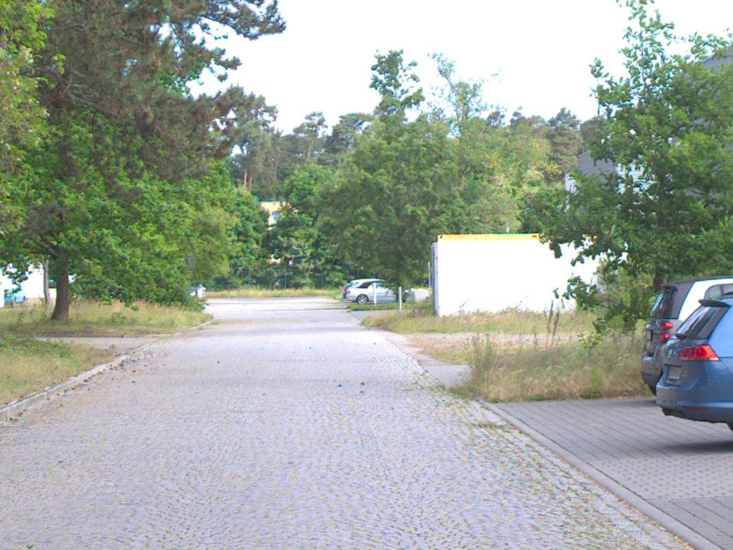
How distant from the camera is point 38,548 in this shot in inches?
543

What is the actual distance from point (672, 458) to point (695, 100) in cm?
1204

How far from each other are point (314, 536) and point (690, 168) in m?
18.4

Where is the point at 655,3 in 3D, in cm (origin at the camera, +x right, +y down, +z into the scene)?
(407, -380, 3302)

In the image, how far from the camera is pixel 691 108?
108 feet

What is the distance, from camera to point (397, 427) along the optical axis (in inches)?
1025

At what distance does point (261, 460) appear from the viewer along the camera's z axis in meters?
20.5

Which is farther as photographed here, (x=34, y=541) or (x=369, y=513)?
(x=369, y=513)

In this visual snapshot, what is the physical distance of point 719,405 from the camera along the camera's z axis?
21.2 meters

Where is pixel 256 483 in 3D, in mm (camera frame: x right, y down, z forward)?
(-859, 1607, 18098)

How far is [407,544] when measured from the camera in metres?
14.0

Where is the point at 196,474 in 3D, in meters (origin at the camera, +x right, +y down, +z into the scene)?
(-1.38, 1.62, 18.94)

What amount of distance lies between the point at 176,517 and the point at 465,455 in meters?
6.38

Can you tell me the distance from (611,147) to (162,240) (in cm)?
4118

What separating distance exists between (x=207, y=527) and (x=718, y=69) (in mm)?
18725

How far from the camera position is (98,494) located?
17170mm

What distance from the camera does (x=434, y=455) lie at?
2143cm

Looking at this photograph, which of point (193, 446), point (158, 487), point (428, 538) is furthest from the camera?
point (193, 446)

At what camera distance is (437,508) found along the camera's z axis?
16.3 m

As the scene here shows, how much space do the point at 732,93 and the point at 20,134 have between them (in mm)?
10376

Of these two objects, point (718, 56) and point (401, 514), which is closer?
point (401, 514)

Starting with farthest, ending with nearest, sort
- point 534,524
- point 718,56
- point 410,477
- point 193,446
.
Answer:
point 718,56 > point 193,446 > point 410,477 > point 534,524

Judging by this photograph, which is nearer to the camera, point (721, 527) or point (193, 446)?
point (721, 527)
